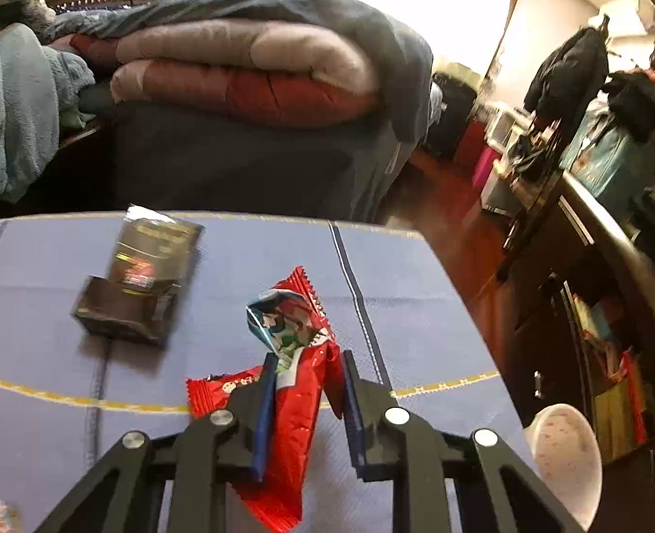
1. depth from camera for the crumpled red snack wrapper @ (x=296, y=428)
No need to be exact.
Approx. 8 centimeters.
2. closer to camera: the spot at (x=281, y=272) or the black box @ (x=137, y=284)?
The black box @ (x=137, y=284).
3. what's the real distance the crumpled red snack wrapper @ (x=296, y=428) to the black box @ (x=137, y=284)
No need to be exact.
Approx. 12 centimeters.
